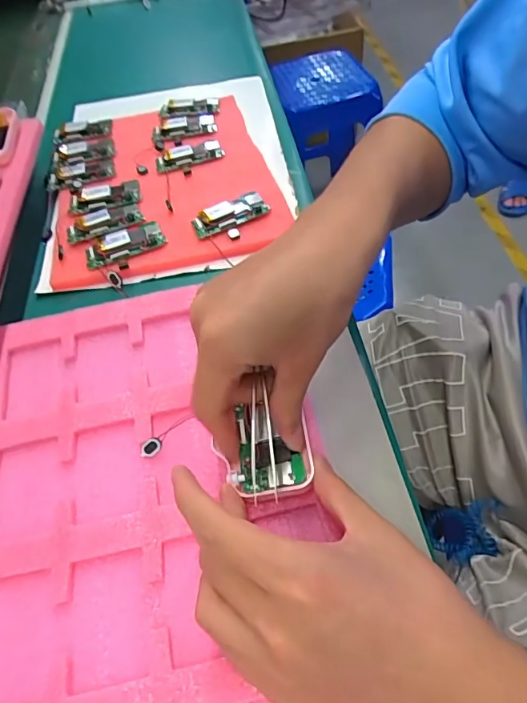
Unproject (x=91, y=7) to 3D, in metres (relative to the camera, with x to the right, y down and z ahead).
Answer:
(-0.298, -0.597, 0.819)

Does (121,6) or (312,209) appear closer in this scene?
(312,209)

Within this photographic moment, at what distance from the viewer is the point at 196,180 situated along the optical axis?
48.5 cm

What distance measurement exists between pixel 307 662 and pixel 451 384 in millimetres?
317

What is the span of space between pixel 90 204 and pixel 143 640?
0.388m

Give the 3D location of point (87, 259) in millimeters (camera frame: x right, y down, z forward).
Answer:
(-159, -83, 426)

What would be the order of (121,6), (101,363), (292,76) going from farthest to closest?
(292,76) → (121,6) → (101,363)

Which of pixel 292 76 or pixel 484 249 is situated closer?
pixel 292 76

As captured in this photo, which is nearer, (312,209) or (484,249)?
(312,209)

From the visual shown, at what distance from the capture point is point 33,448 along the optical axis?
32.2 centimetres

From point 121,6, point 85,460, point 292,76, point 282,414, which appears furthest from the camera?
point 292,76

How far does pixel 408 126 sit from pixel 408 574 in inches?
11.83

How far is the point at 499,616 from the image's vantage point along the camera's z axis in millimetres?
387

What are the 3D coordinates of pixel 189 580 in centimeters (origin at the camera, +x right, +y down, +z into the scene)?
(-4.2, 12.9, 26.6)

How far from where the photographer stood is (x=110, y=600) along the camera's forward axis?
0.871 ft

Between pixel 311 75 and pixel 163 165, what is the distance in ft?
2.901

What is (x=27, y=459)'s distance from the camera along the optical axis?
0.318 meters

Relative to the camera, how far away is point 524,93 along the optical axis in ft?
0.941

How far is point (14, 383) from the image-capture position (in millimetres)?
356

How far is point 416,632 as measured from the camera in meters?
0.190

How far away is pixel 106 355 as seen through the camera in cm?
36.5

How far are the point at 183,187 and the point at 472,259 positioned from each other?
1.508m

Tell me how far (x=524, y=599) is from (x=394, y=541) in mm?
246
